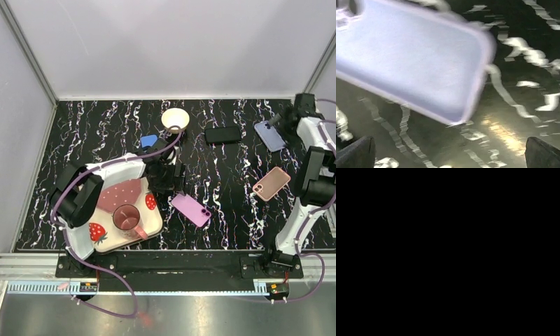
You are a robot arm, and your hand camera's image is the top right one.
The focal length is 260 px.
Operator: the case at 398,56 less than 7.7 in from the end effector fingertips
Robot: yep
